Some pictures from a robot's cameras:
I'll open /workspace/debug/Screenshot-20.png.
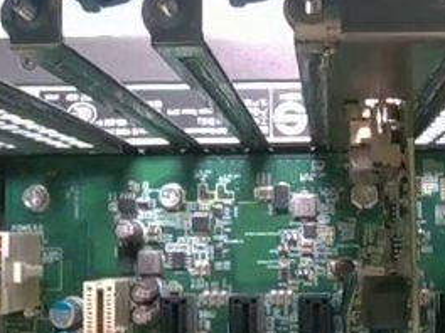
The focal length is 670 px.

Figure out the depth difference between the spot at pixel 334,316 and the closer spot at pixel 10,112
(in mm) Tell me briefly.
Depth difference is 46mm.

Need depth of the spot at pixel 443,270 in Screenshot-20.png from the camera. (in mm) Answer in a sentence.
The camera is 192mm from the spot at pixel 443,270 in Screenshot-20.png.

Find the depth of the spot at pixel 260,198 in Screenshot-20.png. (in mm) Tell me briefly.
The spot at pixel 260,198 in Screenshot-20.png sits about 203mm away.

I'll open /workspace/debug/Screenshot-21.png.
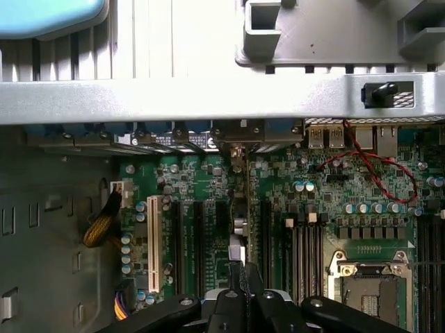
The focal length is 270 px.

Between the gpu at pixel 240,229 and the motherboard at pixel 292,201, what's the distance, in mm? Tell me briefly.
I'd say 79mm.

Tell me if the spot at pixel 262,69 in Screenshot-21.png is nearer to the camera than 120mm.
no

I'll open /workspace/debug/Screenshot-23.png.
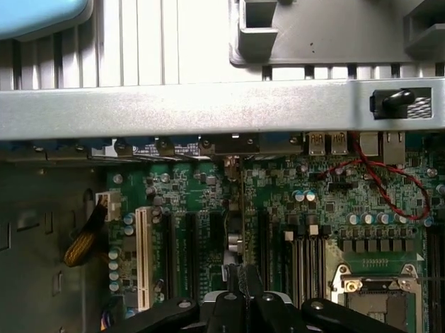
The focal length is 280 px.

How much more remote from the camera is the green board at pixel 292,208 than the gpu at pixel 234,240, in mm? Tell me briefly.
60mm more distance.

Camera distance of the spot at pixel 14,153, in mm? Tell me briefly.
It's roughly 133mm from the lens.

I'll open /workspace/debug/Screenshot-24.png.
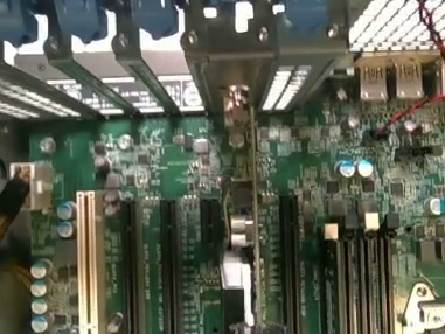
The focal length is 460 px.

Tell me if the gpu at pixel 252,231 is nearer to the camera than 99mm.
no

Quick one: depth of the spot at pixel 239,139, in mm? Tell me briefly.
It's 242mm away.

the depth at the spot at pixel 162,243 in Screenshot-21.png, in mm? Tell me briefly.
Maybe 256mm.

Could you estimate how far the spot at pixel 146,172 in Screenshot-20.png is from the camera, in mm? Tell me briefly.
Around 209mm.

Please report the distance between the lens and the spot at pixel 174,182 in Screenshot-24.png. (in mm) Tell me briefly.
The depth is 243mm.

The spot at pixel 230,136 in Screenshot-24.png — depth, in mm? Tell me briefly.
Somewhere near 243mm.

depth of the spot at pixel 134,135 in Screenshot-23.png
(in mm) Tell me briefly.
92mm.

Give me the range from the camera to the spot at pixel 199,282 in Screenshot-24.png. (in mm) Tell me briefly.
Roughly 241mm from the viewpoint.

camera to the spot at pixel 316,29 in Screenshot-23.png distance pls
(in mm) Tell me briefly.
254mm or so.

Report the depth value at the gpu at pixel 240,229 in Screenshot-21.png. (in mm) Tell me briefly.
Somewhere near 197mm.

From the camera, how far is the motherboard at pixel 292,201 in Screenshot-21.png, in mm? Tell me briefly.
Looks like 254mm.

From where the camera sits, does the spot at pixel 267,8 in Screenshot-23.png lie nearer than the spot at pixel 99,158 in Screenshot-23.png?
no

